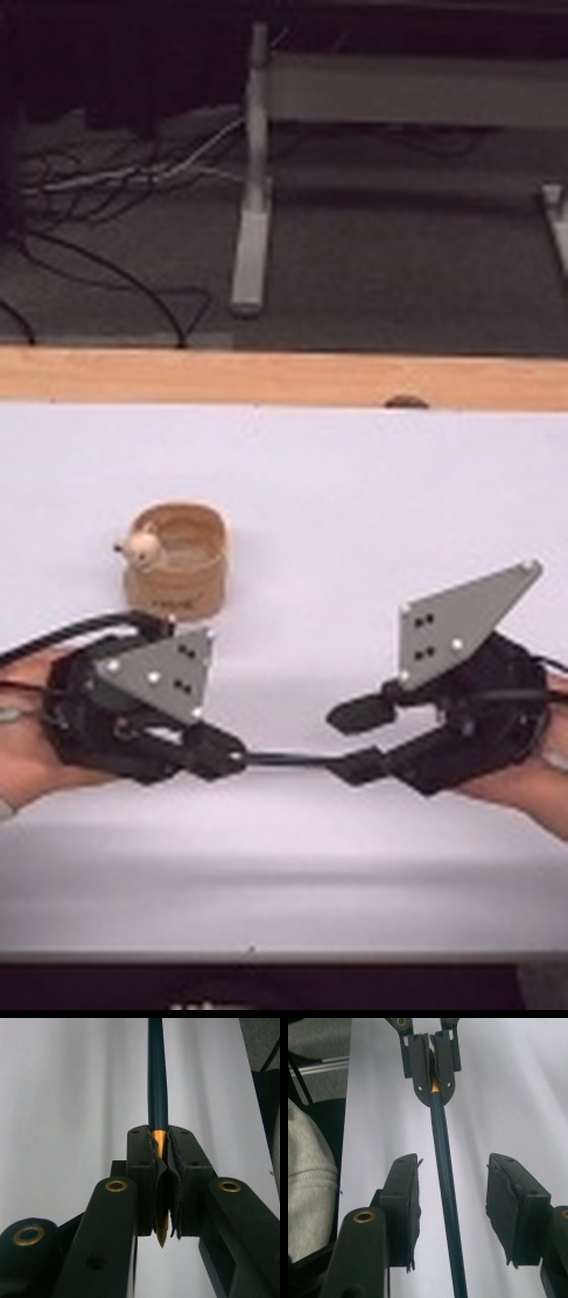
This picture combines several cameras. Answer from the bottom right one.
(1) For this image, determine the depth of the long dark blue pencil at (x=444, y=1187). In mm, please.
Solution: 117mm
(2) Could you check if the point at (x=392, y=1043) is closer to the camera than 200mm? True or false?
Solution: false
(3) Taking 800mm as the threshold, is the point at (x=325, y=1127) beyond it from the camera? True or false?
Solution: false
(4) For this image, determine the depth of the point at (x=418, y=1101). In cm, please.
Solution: 26.7cm
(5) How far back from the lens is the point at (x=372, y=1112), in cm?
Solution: 26.6cm
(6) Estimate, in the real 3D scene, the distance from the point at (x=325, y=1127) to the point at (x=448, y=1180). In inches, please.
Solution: 12.0in
